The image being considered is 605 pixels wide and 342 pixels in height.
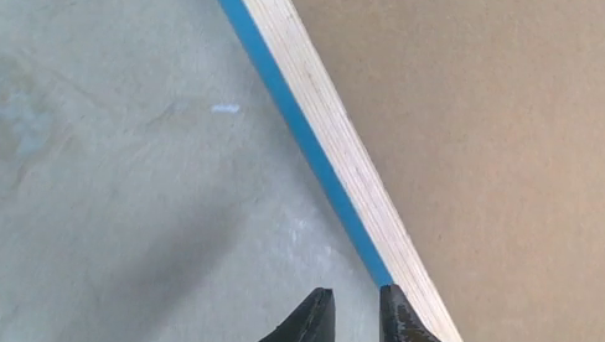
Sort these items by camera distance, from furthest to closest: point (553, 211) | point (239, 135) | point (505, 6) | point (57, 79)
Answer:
point (553, 211)
point (505, 6)
point (239, 135)
point (57, 79)

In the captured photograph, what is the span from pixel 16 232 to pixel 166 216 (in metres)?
0.041

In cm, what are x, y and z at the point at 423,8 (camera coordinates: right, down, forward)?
(4.7, -6.3, 20.7)

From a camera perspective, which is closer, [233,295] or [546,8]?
[233,295]

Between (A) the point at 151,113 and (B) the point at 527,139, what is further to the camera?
(B) the point at 527,139

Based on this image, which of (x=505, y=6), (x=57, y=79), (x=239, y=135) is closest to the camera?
(x=57, y=79)

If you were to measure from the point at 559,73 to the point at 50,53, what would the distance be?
20.5cm

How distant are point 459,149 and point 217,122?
100mm

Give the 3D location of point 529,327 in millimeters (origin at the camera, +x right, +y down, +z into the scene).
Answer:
(110, 76, 241)

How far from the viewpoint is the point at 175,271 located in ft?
0.597

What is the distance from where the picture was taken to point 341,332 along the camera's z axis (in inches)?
8.13

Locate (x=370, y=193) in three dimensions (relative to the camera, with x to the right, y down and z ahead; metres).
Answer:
(0.025, 0.008, 0.190)

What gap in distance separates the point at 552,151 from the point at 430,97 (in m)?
0.075

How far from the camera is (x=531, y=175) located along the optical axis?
0.236m

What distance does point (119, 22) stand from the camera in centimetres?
17.1

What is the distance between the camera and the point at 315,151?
0.615ft

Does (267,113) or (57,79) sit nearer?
(57,79)

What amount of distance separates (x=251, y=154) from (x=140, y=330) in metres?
0.068

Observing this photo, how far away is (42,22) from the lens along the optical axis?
164mm

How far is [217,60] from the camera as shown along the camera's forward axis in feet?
0.600

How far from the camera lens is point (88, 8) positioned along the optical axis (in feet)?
0.551

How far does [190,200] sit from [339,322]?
74mm

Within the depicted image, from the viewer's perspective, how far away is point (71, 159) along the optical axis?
16.9 centimetres
